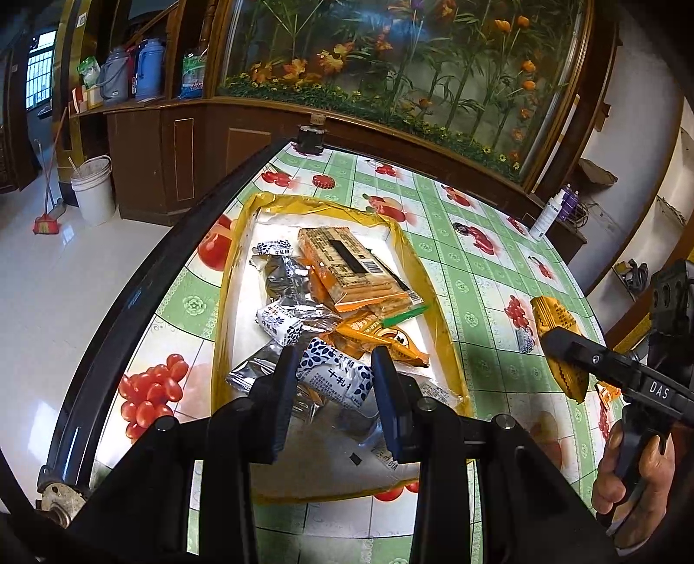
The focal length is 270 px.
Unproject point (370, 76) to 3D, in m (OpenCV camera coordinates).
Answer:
(0.170, -0.976, 0.966)

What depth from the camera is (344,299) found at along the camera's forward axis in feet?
0.673

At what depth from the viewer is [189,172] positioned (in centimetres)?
122.0

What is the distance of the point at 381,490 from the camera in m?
0.117

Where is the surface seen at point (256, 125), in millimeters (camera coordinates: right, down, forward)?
(-371, -769, 1089)

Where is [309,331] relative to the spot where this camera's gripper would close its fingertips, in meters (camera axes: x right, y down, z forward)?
(-0.019, 0.002, 0.076)

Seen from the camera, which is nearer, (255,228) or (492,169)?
(255,228)

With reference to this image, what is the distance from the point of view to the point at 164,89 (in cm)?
90.0

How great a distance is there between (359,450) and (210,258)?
8.67 inches

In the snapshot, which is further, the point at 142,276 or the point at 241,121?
the point at 241,121

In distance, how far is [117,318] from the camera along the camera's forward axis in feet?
0.596

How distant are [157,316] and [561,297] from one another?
687mm

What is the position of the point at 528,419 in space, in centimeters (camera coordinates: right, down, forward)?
(21.9, 15.2, 21.2)

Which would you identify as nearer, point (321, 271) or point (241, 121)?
point (321, 271)

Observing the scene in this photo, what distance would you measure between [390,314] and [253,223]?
0.603 ft

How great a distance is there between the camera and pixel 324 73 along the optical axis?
0.950 m

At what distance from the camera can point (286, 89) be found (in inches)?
39.57

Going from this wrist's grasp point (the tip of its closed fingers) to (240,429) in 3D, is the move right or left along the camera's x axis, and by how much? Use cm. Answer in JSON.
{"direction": "left", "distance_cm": 2.7}

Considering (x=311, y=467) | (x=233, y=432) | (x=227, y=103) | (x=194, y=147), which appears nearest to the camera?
(x=233, y=432)

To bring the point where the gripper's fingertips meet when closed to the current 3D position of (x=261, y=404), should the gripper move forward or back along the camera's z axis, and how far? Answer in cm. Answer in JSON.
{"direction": "back", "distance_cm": 5.1}

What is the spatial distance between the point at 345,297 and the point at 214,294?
0.399 feet

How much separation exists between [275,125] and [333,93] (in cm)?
31.9

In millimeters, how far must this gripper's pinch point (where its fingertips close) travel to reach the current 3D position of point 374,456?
80

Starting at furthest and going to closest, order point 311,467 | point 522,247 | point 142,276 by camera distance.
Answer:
point 522,247
point 142,276
point 311,467

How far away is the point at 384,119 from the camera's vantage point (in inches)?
43.78

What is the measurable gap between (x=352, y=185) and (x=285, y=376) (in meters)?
0.439

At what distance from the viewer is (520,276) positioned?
0.422 m
